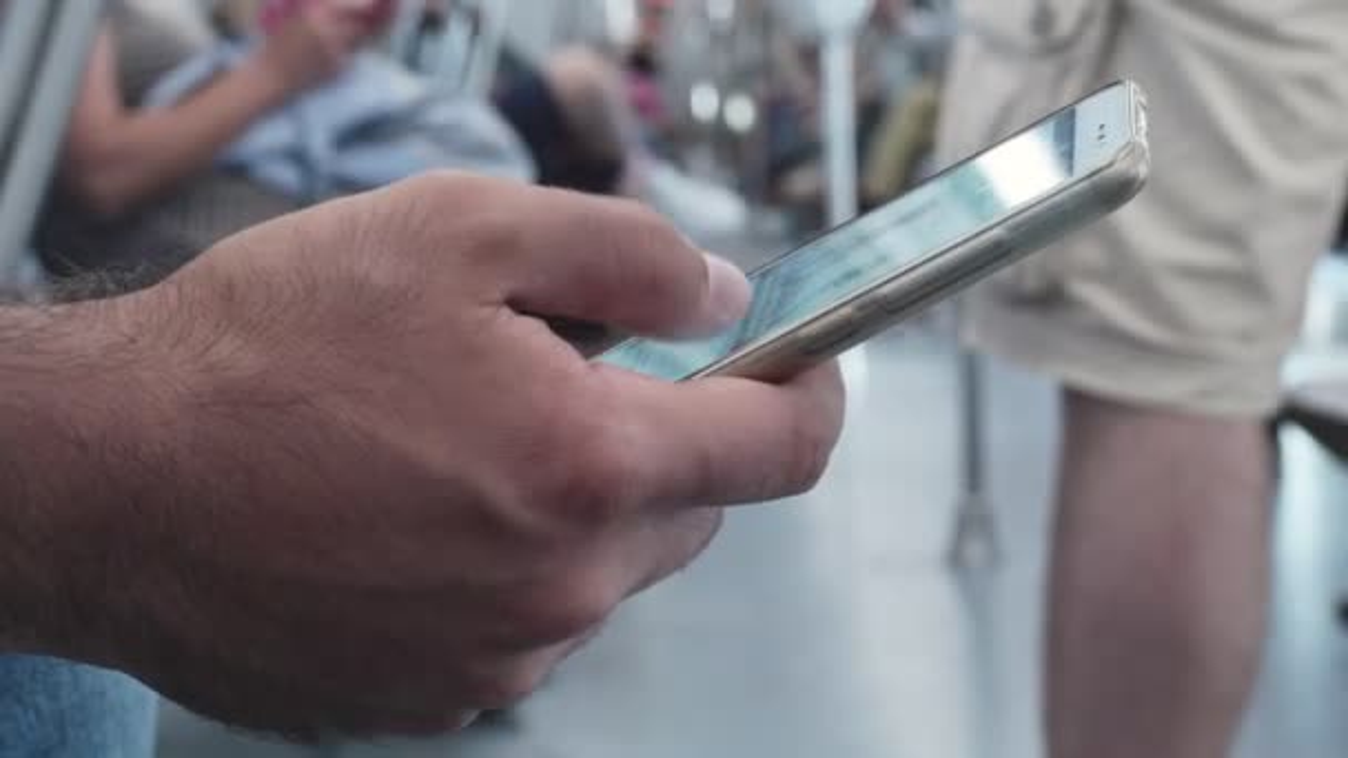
Camera-to-white smartphone range?
48.6 centimetres
how far away is the spot at column 76, row 588 from the camera in this shot
45.8 centimetres
What's the range from the camera to the spot at column 584, row 318?
47.0 centimetres
What's the z-distance of the spot at column 519, row 610 from the camera?
45.2 centimetres
Tell me the distance between the camera and the spot at column 378, row 324.
45.5 centimetres
